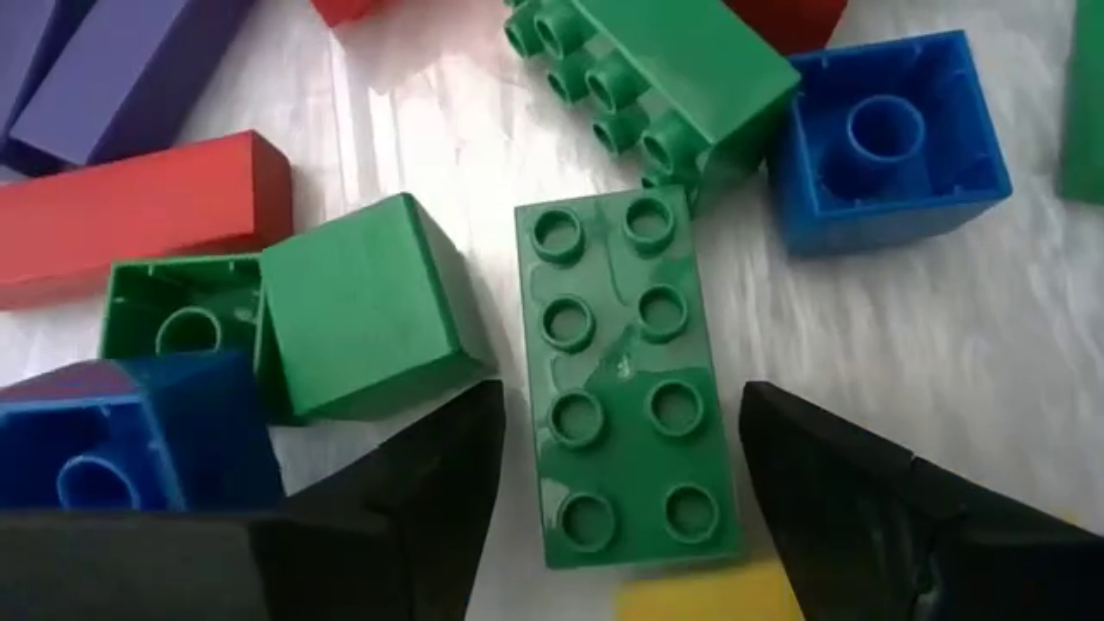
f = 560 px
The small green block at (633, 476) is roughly 3.1 cm across.
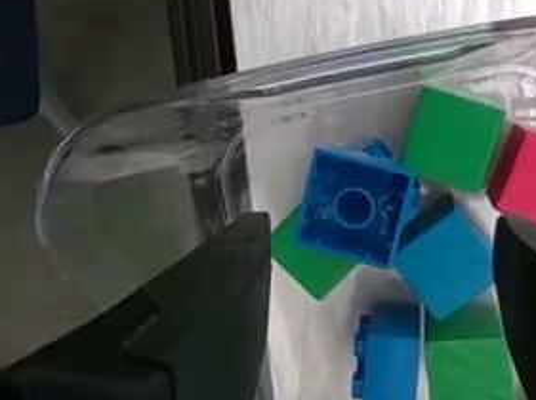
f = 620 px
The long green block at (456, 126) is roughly 2.9 cm across.
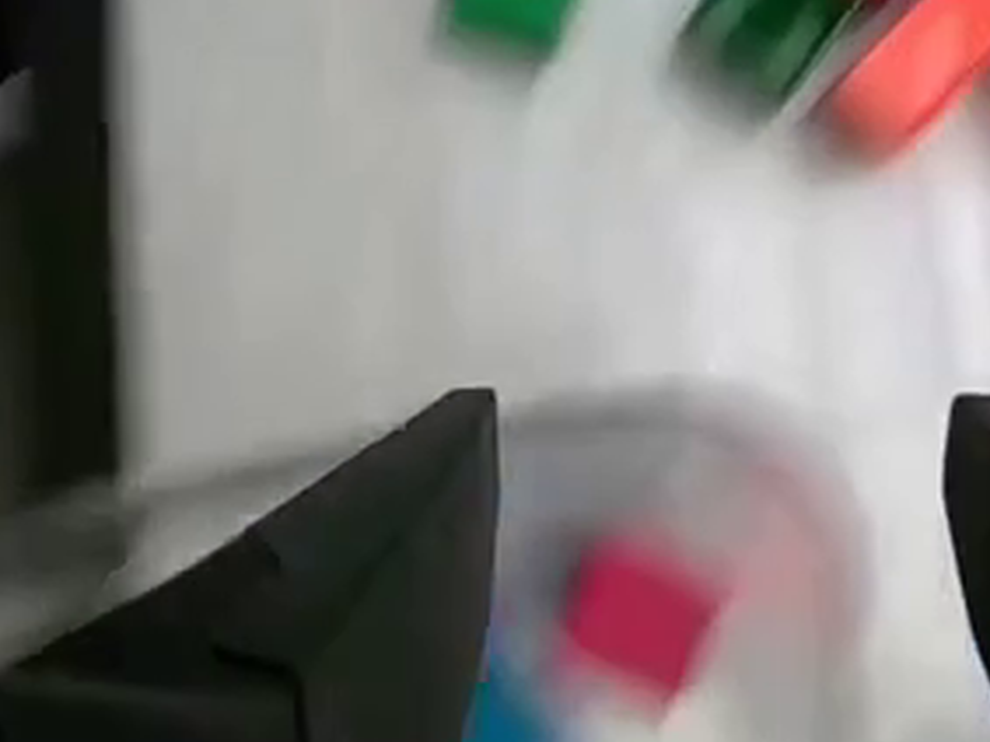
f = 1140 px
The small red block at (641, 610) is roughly 3.0 cm across.
